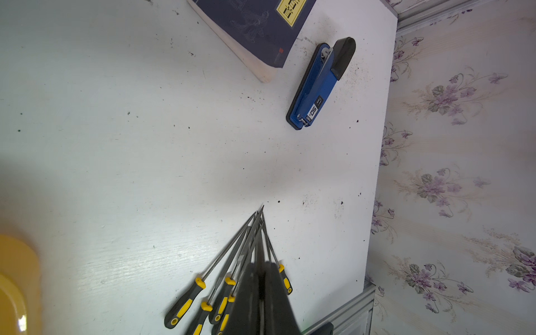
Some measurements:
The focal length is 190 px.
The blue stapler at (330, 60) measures 5.6 cm across.
